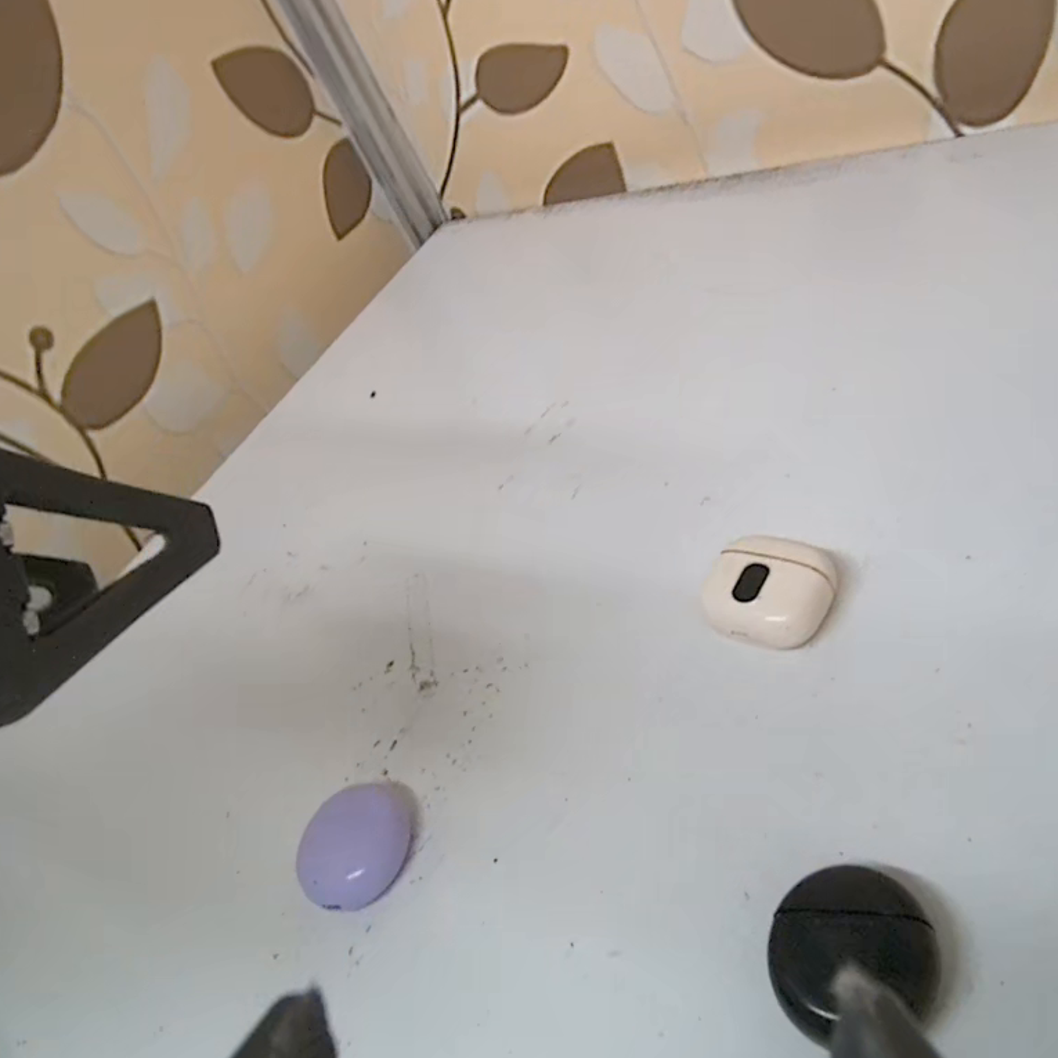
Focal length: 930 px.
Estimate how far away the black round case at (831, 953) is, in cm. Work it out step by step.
Physical size ≈ 4.9 cm
Edge pixels: (768, 967), (937, 931)
Apparent size = √((937 − 768)² + (967 − 931)²) = 173 px
Depth = focal length × physical size ÷ apparent size = 930 × 4.9 ÷ 173 = 26.3 cm
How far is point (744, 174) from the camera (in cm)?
69.3
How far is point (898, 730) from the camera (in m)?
0.332
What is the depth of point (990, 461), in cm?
40.0
